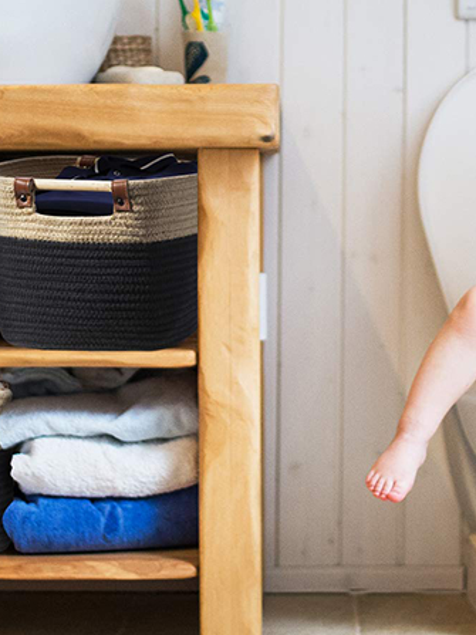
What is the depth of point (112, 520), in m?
1.54
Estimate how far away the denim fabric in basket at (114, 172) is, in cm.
154.3
